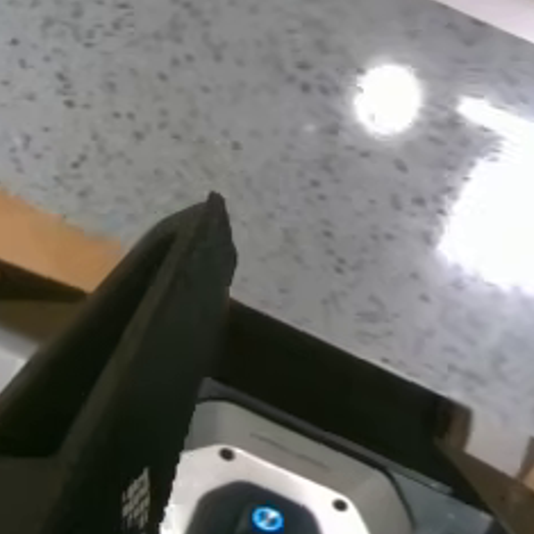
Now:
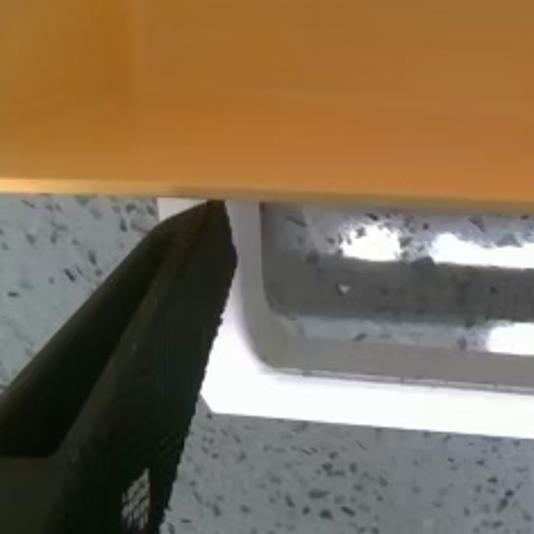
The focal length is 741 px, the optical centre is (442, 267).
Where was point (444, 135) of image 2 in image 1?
out of view
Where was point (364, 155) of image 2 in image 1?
out of view
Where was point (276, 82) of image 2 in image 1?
out of view
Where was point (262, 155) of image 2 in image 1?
out of view
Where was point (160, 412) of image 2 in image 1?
on the gripper
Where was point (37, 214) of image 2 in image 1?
out of view
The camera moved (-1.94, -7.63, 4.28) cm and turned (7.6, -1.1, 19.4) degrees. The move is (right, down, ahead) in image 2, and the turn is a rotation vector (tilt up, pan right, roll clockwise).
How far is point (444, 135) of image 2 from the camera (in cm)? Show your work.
Match in image 1: out of view, so can't triangulate
Depth by eye ≈ 14.1 cm
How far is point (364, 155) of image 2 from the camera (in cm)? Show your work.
Match in image 1: out of view, so can't triangulate
Depth by eye ≈ 12.4 cm
